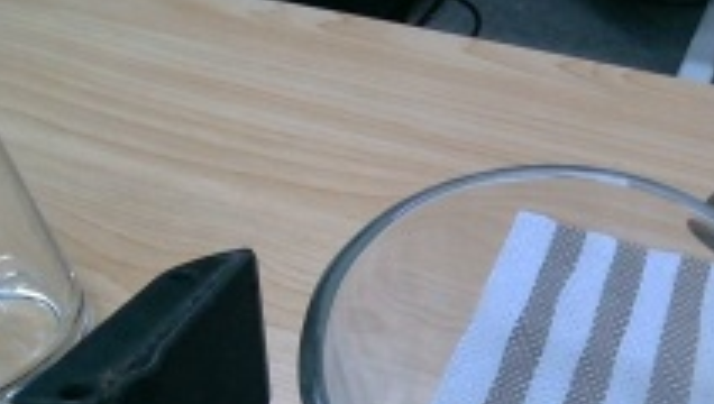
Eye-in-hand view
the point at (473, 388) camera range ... 138 mm.
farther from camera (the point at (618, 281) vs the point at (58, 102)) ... The point at (58, 102).
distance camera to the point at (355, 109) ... 319 mm.
